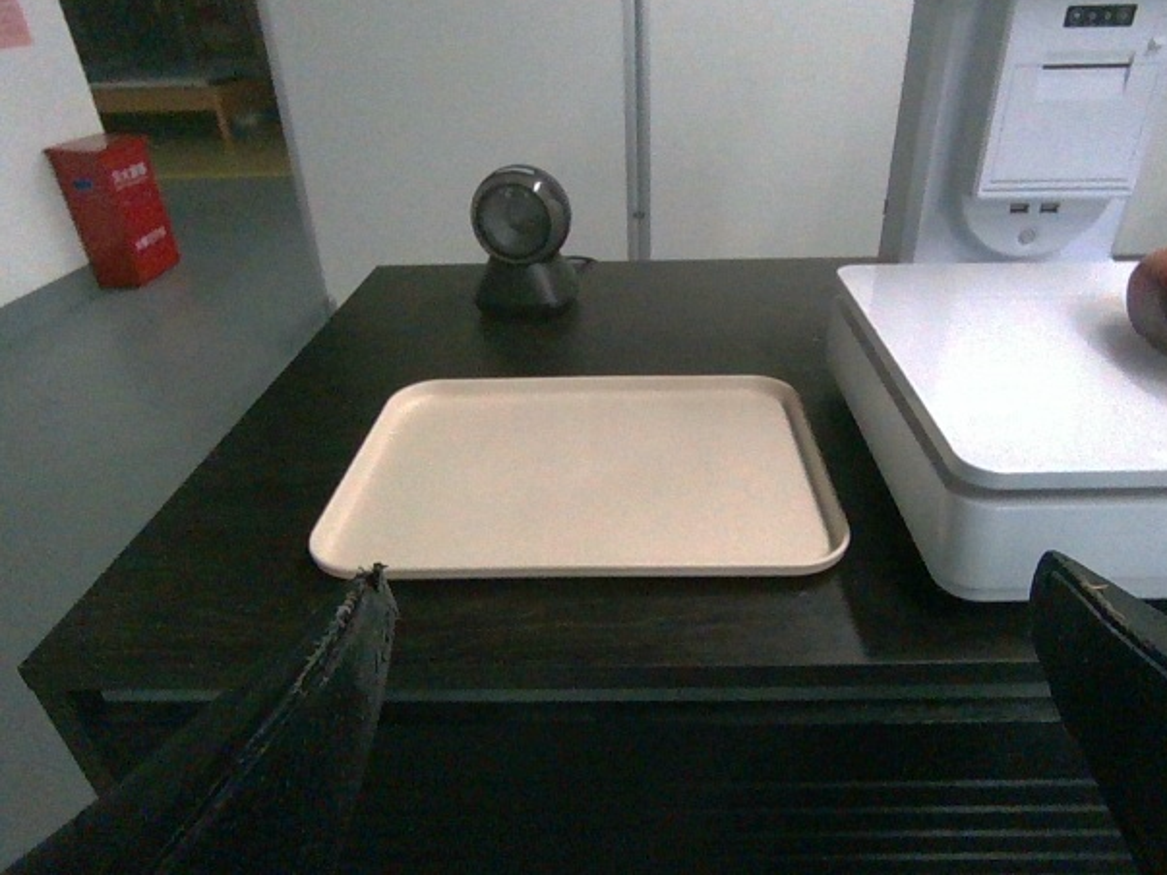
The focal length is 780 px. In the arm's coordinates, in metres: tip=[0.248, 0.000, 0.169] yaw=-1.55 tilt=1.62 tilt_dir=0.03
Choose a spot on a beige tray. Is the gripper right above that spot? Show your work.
Beige tray: at (488, 477)
Where the gripper would land: below the picture
Error right in the picture ≈ -0.105 m
Error up in the picture ≈ 0.352 m
Picture right, in the arm's axes = (cos(yaw), sin(yaw)) = (cos(-1.55), sin(-1.55)) = (0.021, -1.000)
Picture up, in the arm's axes = (-sin(yaw), cos(yaw)) = (1.000, 0.021)
Move = error right × picture right + error up × picture up = -0.105 × (0.021, -1.000) + 0.352 × (1.000, 0.021) = (0.350, 0.112) m
New position = tip + move = (0.248, 0.000) + (0.350, 0.112) = (0.598, 0.112) m
Distance to move = √(0.350² + 0.112²) = 0.367 m
Lined up (within 0.02 m)? 0.367 ≥ 0.02, so no
